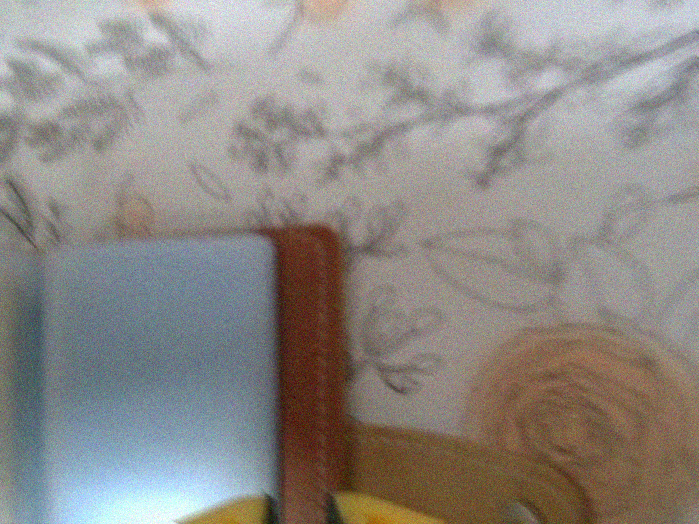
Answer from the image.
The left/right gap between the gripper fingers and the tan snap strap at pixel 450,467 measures 2.9 cm right.
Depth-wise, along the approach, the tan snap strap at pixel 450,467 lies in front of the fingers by 1.5 cm.
